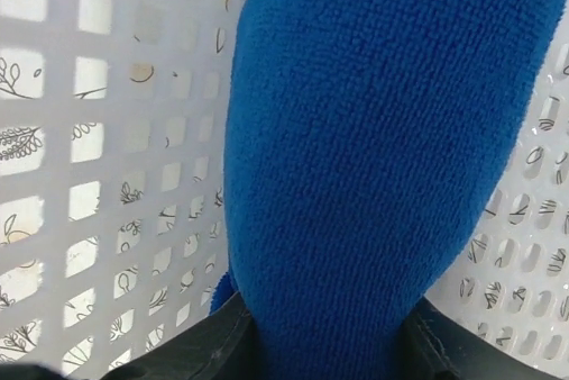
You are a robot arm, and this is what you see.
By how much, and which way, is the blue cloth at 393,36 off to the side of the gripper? 0.4 in to the right, roughly.
